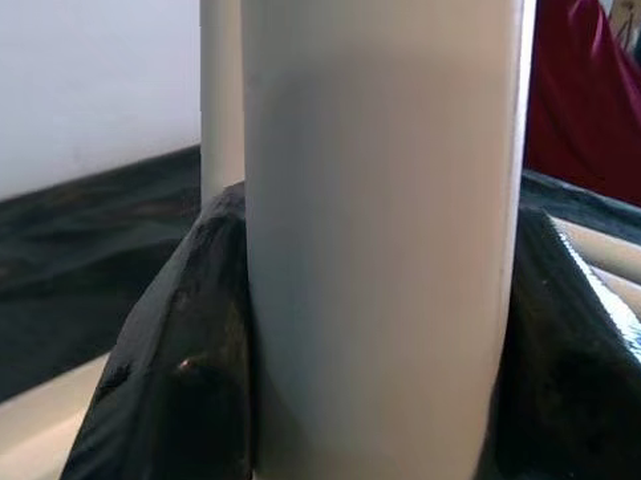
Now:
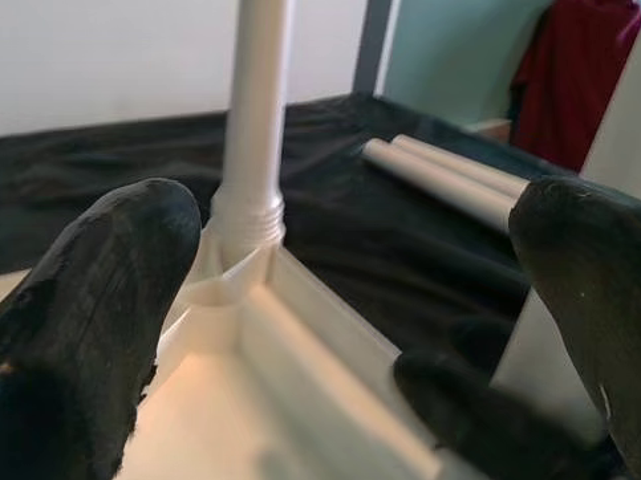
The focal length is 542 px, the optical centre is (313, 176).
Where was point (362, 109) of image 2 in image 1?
hidden
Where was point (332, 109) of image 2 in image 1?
hidden
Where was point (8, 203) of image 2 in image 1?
out of view
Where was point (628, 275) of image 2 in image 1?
on the gripper
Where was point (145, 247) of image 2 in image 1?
on the gripper
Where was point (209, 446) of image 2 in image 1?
out of view
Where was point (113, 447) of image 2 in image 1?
on the gripper
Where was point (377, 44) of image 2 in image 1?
hidden
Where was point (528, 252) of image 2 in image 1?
on the gripper
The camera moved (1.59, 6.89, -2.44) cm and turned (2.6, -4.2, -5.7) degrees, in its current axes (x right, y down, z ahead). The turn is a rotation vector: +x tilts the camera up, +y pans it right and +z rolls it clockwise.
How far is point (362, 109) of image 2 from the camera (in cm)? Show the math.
Match in image 1: hidden, so can't triangulate
Estimated depth ≈ 93.1 cm
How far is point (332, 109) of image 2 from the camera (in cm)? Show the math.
Match in image 1: hidden, so can't triangulate
Estimated depth ≈ 90.2 cm
